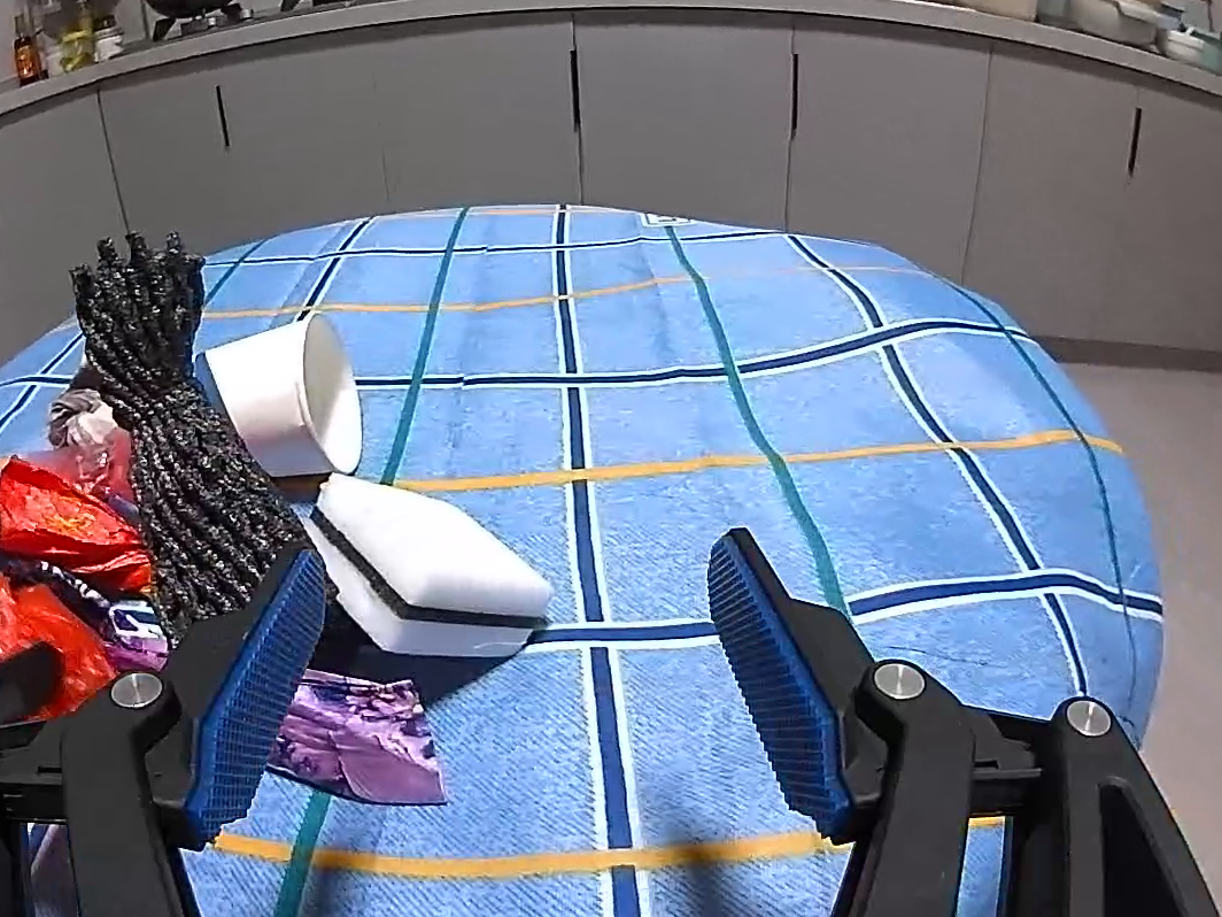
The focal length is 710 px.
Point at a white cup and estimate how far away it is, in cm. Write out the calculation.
Position in the image: (285, 383)
Edge pixels: (267, 329), (313, 473)
Apparent span = √((313 − 267)² + (473 − 329)²) = 151 px
Physical span ≈ 5.9 cm
Depth = focal length × physical span ÷ apparent span = 710 × 5.9 ÷ 151 = 27.7 cm
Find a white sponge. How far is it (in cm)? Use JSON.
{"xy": [425, 579], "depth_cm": 17.0}
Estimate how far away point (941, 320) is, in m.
0.321
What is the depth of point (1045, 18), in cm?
111.5
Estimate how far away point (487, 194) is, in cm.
148.8
